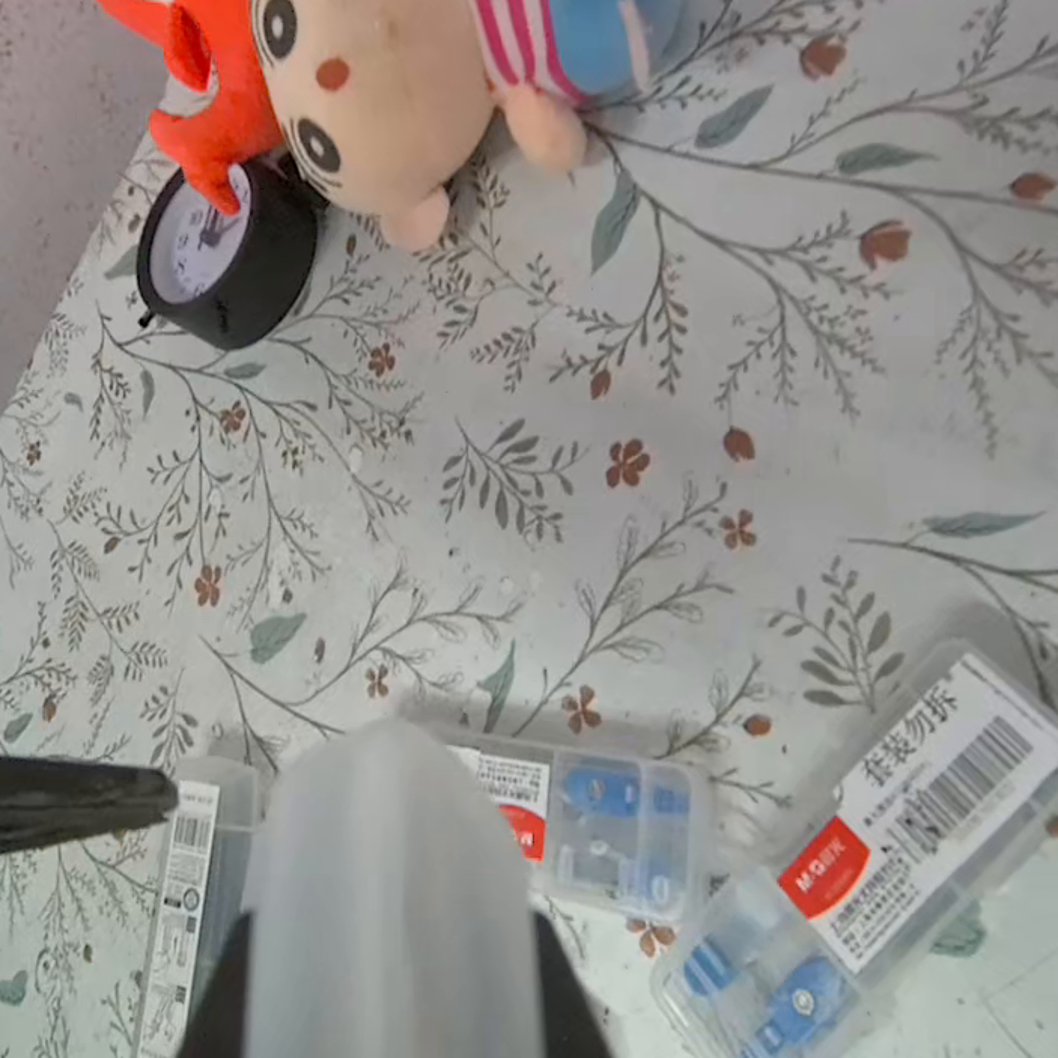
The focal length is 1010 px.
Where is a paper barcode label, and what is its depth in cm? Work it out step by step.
Location: (971, 748)
Edges: (808, 917), (1027, 696)
Apparent span = sqrt((1027 - 808)**2 + (917 - 696)**2) = 311 px
Actual span ~ 7.8 cm
Depth = focal length * actual span / apparent span = 1010 * 7.8 / 311 = 25.3 cm
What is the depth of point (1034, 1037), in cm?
24.5
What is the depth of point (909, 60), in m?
0.337
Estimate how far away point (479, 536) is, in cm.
38.4
